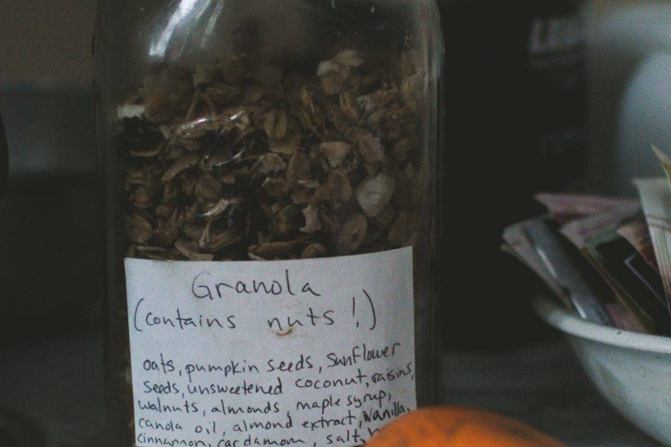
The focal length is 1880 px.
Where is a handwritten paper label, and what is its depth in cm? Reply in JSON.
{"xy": [270, 351], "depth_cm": 55.5}
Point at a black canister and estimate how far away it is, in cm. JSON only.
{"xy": [507, 119], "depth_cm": 70.7}
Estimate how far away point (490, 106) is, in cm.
70.3
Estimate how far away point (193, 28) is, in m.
0.551
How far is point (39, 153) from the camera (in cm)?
76.8
